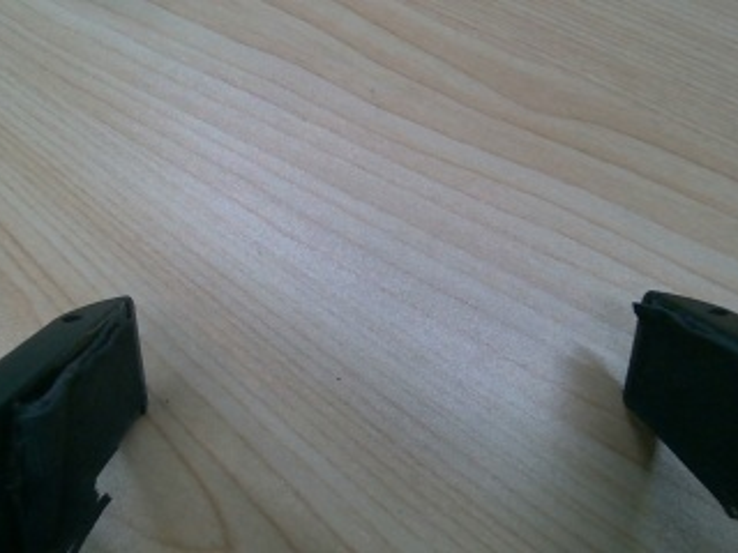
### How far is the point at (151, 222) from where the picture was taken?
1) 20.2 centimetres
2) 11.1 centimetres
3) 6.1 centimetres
2

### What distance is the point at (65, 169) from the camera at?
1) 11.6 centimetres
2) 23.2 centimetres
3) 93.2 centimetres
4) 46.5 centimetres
1

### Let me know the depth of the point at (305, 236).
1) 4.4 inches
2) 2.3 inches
1

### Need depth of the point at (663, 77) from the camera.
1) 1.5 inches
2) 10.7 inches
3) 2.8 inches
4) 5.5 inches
4

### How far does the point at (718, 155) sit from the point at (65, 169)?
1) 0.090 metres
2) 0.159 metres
2

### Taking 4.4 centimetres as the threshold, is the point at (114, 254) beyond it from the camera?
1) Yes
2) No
1

